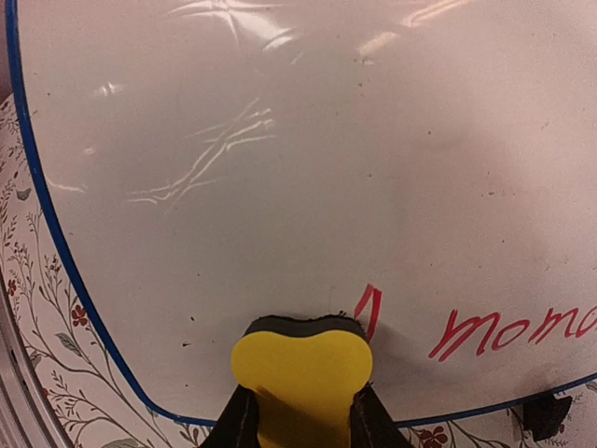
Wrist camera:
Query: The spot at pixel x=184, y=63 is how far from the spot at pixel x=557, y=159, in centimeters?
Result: It comes to 10.3 cm.
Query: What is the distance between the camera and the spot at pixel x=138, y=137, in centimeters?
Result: 7.3 cm.
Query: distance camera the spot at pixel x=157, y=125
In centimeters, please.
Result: Its depth is about 7.2 cm.
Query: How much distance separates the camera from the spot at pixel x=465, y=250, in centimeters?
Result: The spot at pixel x=465, y=250 sits about 8.3 cm away.
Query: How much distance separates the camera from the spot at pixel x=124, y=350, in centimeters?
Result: 11.0 cm, roughly.
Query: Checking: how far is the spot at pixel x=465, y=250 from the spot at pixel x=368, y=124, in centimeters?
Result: Somewhere around 4.5 cm.
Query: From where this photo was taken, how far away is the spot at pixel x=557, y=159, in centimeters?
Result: 6.9 cm from the camera.
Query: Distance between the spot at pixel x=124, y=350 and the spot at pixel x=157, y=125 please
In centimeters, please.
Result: 9.3 cm or so.
